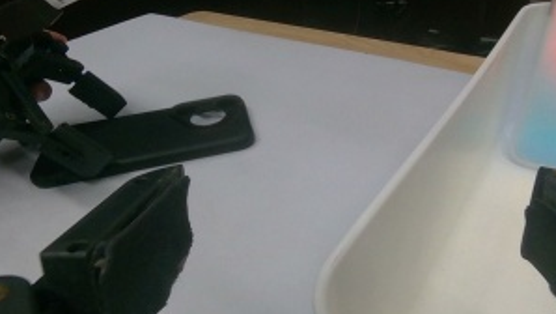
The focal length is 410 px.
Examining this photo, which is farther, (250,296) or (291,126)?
(291,126)

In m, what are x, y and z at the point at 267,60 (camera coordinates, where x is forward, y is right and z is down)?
(0.467, -0.010, -0.109)

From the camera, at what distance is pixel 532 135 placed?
25.8 centimetres

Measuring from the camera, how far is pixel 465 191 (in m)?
0.224

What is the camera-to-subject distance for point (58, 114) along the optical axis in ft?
1.333

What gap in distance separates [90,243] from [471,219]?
22.0cm

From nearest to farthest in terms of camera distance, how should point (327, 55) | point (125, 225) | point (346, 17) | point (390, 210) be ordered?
1. point (125, 225)
2. point (390, 210)
3. point (327, 55)
4. point (346, 17)

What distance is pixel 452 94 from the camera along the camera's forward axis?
0.358 m

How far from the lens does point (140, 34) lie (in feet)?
1.937

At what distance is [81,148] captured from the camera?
0.939 ft

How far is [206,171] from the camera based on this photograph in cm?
30.6

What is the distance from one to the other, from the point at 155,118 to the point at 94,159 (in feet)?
0.263

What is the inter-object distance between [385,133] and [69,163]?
0.760ft

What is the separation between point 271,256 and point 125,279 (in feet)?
0.537

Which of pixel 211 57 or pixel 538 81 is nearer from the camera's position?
pixel 538 81

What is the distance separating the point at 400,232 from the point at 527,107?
188 millimetres

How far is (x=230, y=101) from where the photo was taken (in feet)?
1.208

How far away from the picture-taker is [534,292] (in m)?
0.188

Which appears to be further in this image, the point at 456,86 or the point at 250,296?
the point at 456,86

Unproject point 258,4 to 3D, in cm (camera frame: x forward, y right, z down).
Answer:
(159.6, -7.1, -58.9)

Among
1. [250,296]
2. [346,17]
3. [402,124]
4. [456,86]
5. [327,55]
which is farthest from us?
[346,17]

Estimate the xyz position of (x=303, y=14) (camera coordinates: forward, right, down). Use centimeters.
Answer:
(158.7, 10.2, -55.6)
